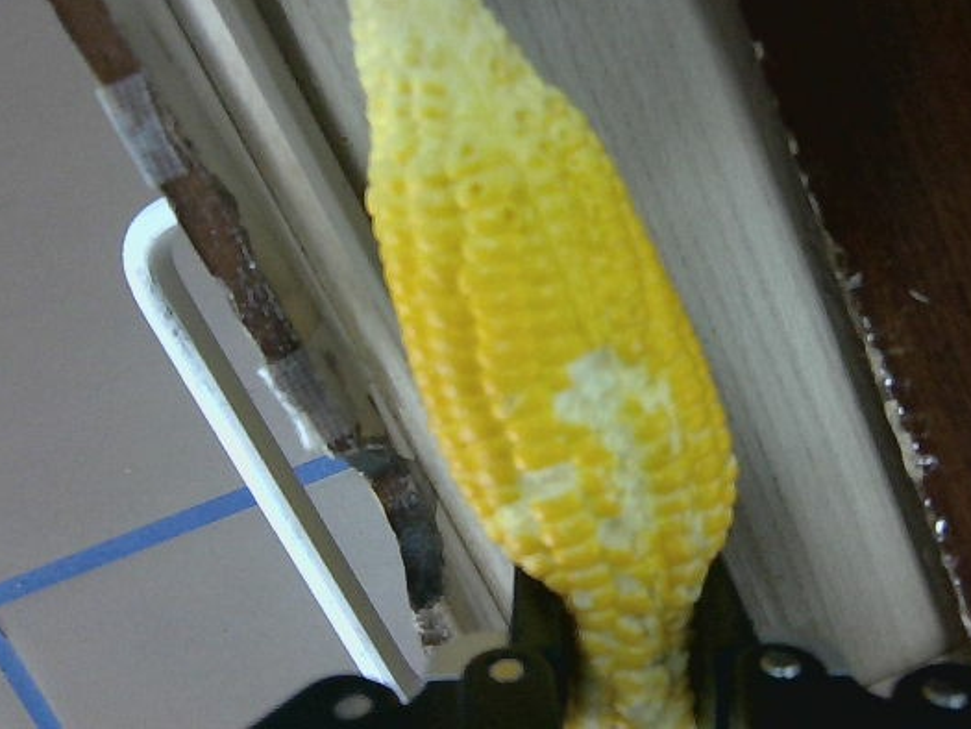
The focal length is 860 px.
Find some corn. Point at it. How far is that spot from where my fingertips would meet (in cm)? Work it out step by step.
Where the fingertips would meet: at (617, 596), depth ~ 16.0 cm
Corn: at (555, 354), depth ~ 12.0 cm
Ahead = object depth - fingertip depth = 12.0 - 16.0 = -4.0 cm
Right of the fingertips ~ -1.2 cm
Down from the fingertips ~ -4.8 cm
Total distance = sqrt(ahead**2 + right**2 + down**2) = sqrt((-4.0)**2 + (-1.2)**2 + (-4.8)**2) = 6.4 cm
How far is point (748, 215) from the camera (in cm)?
24.6
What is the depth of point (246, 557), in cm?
39.3
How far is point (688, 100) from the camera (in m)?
0.237
